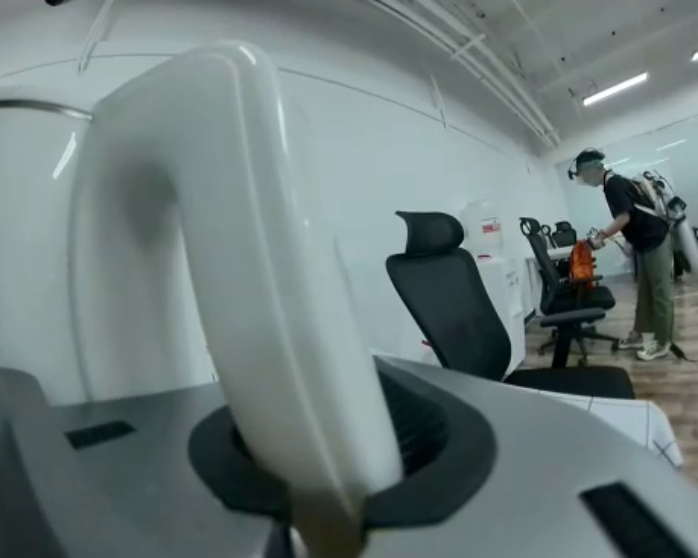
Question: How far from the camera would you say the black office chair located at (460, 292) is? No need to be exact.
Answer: It's roughly 78 centimeters from the lens.

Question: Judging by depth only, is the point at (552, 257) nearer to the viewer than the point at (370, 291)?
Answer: Nope

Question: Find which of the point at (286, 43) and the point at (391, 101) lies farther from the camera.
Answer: The point at (391, 101) is farther.

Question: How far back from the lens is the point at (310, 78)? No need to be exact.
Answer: Roughly 104 centimeters.

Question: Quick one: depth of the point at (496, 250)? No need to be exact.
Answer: It's roughly 153 centimeters from the lens.

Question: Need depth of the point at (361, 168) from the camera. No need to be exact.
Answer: Somewhere near 120 centimeters.

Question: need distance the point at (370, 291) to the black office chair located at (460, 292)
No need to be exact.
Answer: About 51 centimeters, straight-line.

